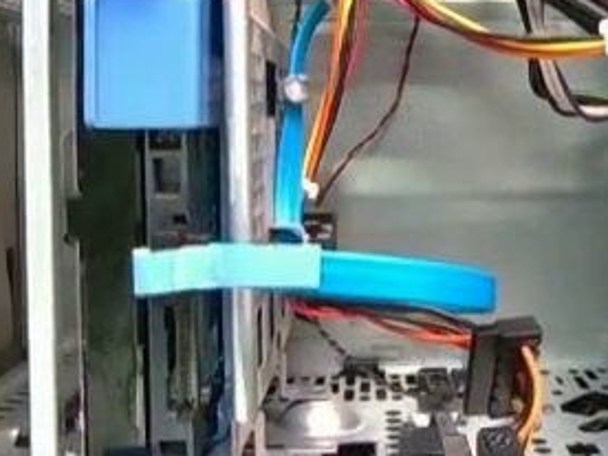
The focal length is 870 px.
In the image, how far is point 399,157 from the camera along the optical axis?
32.6 centimetres

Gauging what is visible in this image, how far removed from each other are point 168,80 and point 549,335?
8.25 inches

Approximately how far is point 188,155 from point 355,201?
15.8 centimetres

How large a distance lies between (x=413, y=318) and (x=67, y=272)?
7.9cm

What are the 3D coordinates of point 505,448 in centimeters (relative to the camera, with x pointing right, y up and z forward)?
(3.4, -3.7, 14.8)

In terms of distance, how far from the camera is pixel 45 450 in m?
0.18

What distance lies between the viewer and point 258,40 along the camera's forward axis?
20.1 centimetres

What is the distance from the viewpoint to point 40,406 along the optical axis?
18.4 cm

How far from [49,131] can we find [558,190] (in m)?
0.21

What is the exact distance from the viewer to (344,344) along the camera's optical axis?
0.33 meters

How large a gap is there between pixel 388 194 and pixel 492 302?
0.15 metres

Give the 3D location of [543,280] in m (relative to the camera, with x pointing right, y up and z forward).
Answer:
(0.091, -0.020, 0.327)

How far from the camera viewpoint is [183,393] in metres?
0.18

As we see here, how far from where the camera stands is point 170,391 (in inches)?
7.30

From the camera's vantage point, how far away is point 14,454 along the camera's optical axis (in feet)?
0.70

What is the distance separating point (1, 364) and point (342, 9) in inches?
6.51

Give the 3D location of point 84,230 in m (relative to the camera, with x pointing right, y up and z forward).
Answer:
(-0.043, 0.000, 0.180)

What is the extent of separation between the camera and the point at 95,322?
0.18 metres
